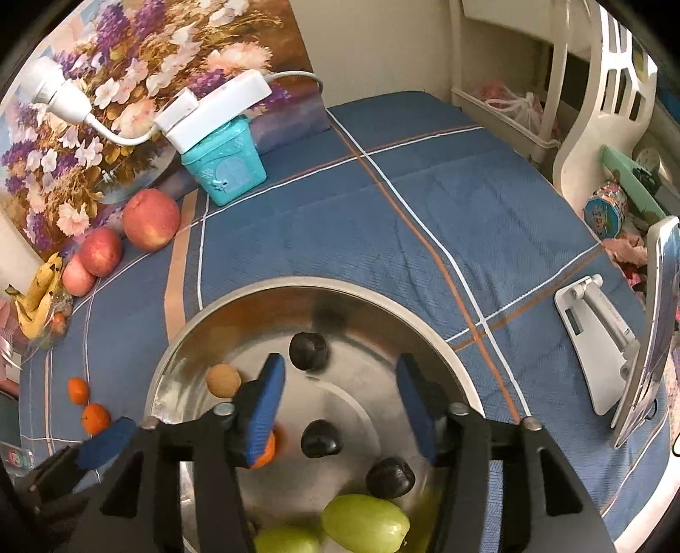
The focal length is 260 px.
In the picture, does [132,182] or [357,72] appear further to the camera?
[357,72]

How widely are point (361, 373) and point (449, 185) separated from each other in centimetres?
19.2

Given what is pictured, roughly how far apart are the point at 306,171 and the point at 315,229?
96mm

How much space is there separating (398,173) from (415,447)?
0.794 ft

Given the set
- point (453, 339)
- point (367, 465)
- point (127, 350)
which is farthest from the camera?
point (127, 350)

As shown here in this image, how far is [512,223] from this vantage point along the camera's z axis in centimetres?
19.2

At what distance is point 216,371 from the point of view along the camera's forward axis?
0.163 meters

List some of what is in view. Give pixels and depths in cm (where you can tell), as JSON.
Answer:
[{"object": "white phone stand", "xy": [595, 331]}, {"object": "white chair", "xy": [604, 110]}, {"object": "steel bowl", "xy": [382, 302], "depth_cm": 15.2}]

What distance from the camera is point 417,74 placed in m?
0.320

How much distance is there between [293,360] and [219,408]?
0.302ft

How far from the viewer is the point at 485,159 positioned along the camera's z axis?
0.237m

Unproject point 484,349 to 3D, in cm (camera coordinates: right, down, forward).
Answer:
(9.8, 3.9, 15.4)

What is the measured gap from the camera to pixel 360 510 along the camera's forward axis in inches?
4.00

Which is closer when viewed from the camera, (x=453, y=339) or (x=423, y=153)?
(x=453, y=339)

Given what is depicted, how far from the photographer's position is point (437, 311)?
17.0 cm

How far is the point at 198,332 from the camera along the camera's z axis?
171 mm

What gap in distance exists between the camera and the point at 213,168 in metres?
0.231

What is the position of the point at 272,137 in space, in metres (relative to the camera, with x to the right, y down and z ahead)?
(-0.089, -0.207, 0.297)
